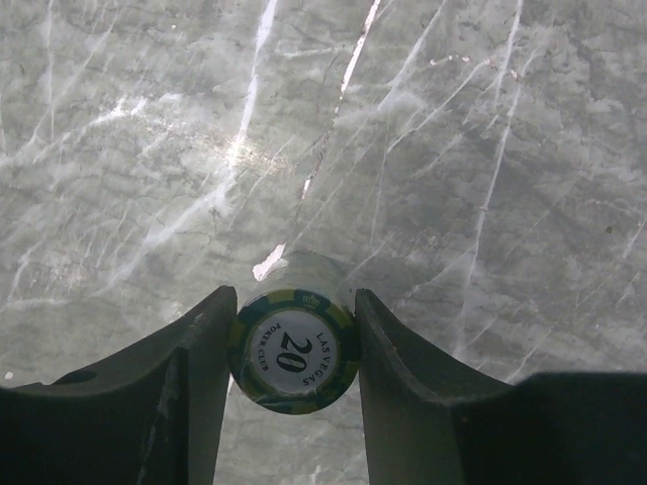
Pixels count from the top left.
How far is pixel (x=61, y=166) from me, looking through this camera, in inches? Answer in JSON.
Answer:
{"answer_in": 7.5}
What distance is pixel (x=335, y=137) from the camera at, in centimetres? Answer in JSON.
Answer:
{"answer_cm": 18.6}
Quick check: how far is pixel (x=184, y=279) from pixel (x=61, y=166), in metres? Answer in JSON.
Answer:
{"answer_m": 0.074}
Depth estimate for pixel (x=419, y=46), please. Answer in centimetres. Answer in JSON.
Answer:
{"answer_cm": 18.0}
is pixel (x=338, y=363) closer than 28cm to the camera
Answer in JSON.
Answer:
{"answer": true}
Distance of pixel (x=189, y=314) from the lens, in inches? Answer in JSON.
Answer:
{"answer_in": 4.5}
